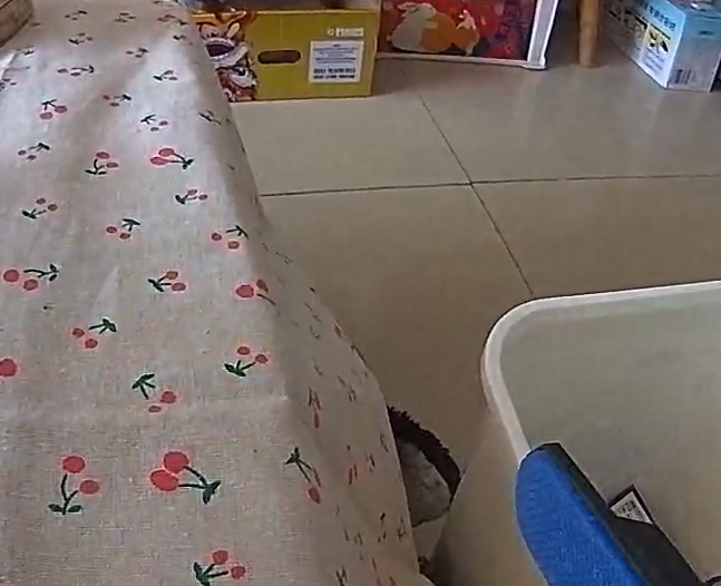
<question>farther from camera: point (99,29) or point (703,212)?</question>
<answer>point (703,212)</answer>
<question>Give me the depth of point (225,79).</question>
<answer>approximately 88.7 cm</answer>
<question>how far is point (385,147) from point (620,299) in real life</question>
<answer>approximately 59.4 cm</answer>
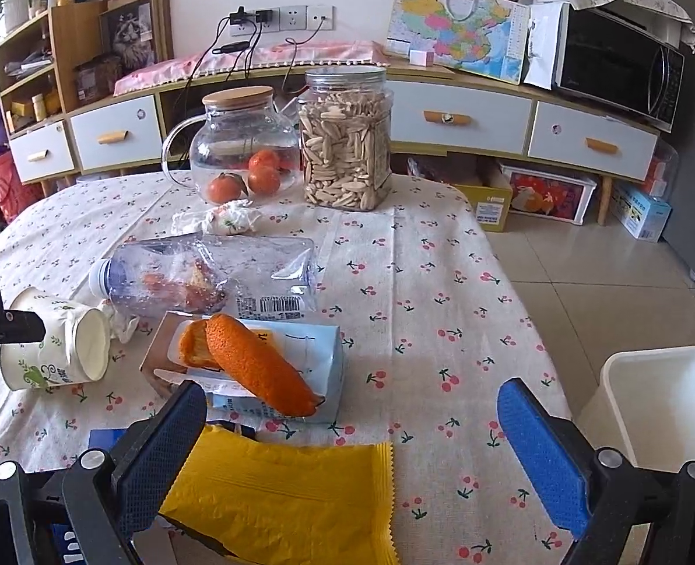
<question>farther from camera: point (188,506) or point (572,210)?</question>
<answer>point (572,210)</answer>
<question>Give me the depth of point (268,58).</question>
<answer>approximately 79.0 cm</answer>
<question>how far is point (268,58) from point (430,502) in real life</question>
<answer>approximately 97.5 cm</answer>
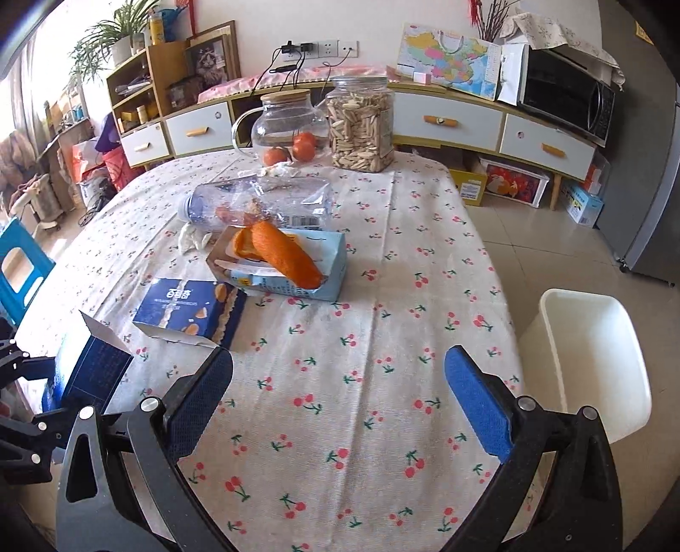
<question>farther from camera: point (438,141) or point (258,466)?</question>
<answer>point (438,141)</answer>
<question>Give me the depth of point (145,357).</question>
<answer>approximately 17.6 cm</answer>
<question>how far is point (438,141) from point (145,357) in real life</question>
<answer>approximately 99.8 cm</answer>
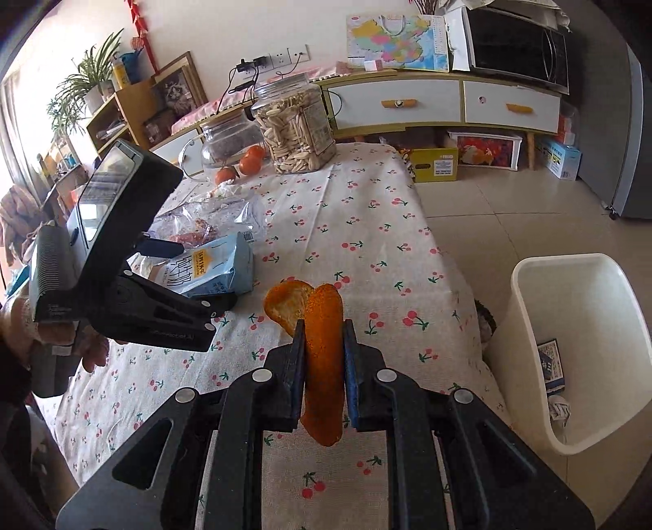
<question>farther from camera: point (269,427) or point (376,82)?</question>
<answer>point (376,82)</answer>
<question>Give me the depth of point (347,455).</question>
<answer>approximately 11.2 cm</answer>
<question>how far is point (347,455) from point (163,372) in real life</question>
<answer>approximately 16.8 cm</answer>
